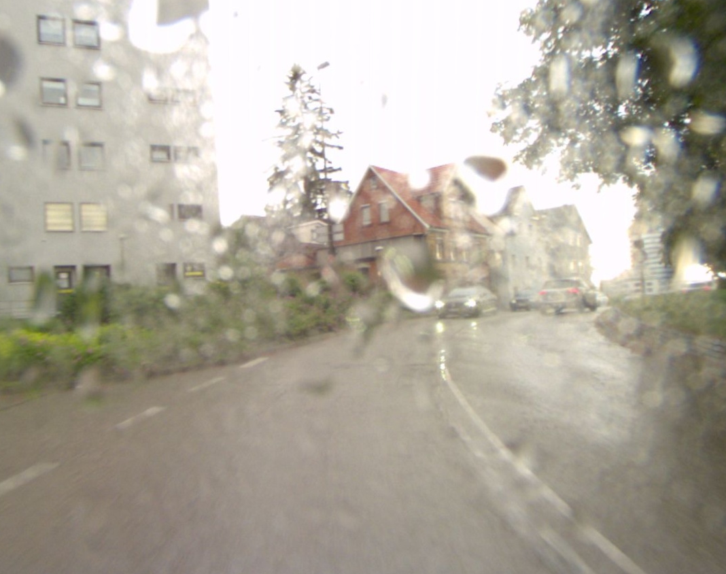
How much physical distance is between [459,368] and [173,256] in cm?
1853

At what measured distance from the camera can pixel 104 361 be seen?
1115 cm

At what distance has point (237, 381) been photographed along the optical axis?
37.7 feet

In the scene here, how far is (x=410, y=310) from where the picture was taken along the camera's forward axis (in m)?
32.6

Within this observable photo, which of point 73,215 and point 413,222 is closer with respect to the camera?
point 73,215

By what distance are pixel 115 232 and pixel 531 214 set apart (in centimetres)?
3984

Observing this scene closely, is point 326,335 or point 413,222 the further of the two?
point 413,222

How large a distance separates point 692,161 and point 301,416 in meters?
14.4

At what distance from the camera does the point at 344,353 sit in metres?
15.4

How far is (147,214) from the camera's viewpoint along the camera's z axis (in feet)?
88.8

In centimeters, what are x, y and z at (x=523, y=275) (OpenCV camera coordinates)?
(1266, -83, 5465)

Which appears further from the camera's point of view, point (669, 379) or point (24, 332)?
point (24, 332)

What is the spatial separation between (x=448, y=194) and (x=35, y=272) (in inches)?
1150

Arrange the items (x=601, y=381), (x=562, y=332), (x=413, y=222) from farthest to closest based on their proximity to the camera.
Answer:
(x=413, y=222), (x=562, y=332), (x=601, y=381)

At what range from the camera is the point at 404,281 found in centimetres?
3995

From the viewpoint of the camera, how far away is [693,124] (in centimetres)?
1692

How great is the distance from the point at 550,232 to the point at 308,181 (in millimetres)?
23804

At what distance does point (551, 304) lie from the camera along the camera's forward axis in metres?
28.6

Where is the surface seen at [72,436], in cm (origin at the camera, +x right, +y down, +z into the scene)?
(-369, 189, 723)

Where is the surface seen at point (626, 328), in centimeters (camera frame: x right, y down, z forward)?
(654, 109, 1735)

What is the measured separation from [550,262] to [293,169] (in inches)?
1033

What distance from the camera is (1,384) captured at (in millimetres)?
9961

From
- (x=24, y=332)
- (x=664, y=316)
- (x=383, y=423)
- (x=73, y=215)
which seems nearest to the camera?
(x=383, y=423)
